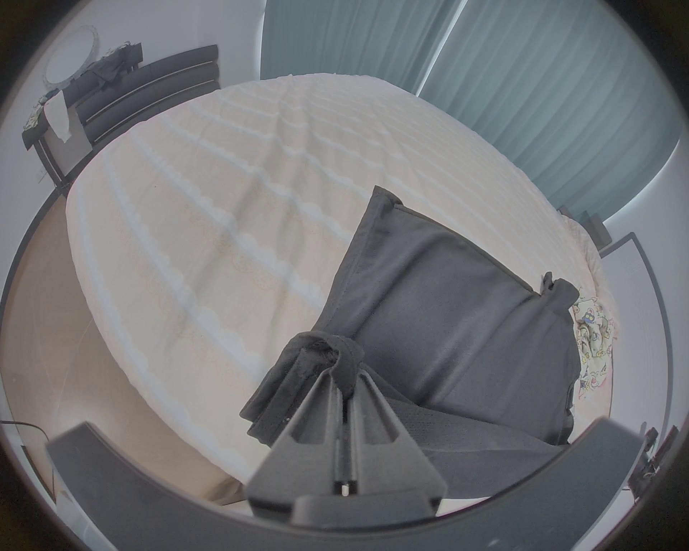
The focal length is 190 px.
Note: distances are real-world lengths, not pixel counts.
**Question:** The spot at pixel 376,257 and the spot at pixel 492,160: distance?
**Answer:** The spot at pixel 376,257 and the spot at pixel 492,160 sit about 32.2 inches from each other.

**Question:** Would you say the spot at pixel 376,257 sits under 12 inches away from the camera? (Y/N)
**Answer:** Y

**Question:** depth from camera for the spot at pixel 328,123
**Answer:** The spot at pixel 328,123 lies at roughly 12.3 inches from the camera.

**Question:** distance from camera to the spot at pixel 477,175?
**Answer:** The z-distance from the camera to the spot at pixel 477,175 is 15.7 inches.

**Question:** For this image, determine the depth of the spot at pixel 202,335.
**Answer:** From where the picture was taken, the spot at pixel 202,335 is about 5.0 inches away.

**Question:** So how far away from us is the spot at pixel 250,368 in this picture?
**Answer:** From the viewpoint of this photo, the spot at pixel 250,368 is 5.0 inches away.

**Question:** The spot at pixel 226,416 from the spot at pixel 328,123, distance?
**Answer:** As the crow flies, the spot at pixel 226,416 to the spot at pixel 328,123 is 18.4 inches.

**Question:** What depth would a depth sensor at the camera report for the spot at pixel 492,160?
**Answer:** The range from the camera to the spot at pixel 492,160 is 21.8 inches.

